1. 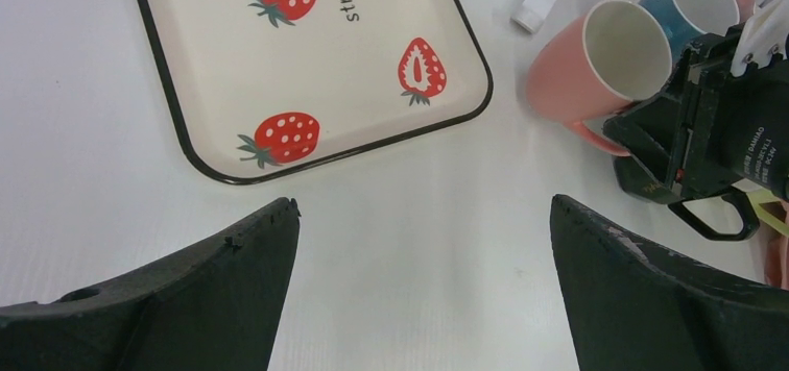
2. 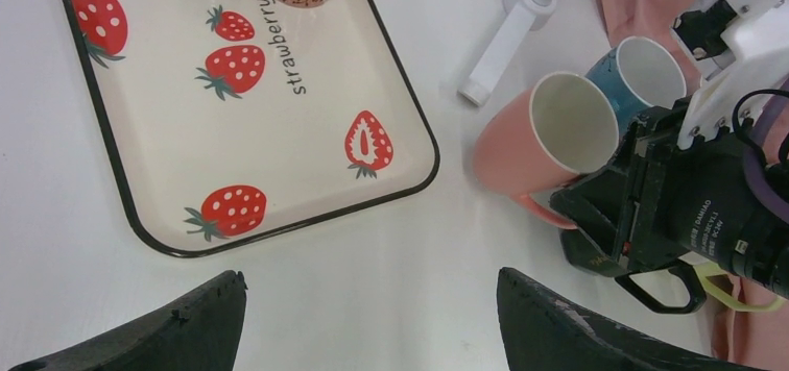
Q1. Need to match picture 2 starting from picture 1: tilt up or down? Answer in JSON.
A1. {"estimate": "up"}

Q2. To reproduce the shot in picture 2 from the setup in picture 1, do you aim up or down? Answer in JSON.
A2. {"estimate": "up"}

